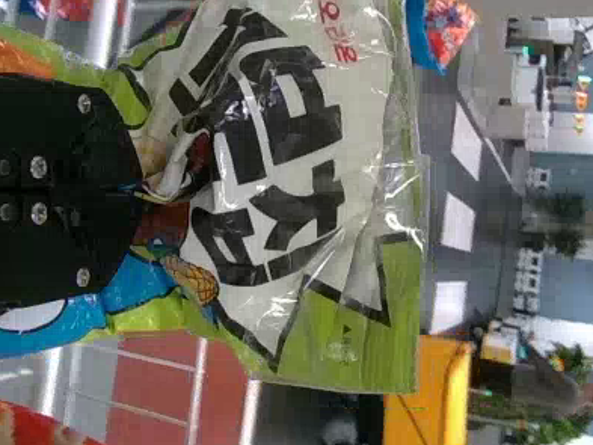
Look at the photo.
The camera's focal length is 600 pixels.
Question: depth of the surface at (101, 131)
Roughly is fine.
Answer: 15 cm

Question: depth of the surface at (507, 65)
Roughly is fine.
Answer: 606 cm

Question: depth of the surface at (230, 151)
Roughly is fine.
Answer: 16 cm

